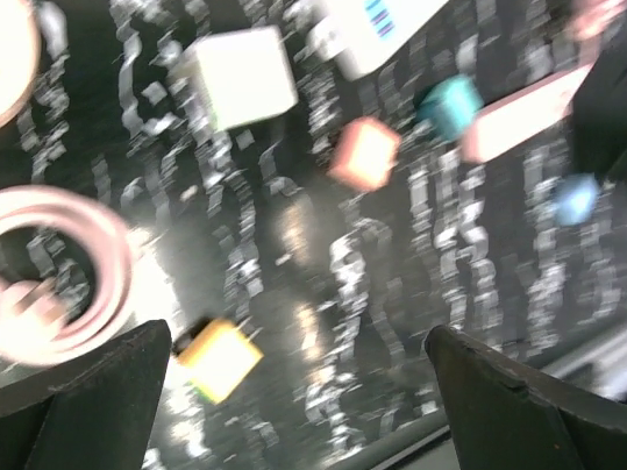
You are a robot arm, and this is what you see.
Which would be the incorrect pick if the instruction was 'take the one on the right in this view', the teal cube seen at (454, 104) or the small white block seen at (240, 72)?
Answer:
the small white block
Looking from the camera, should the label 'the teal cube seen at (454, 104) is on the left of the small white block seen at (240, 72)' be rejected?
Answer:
yes
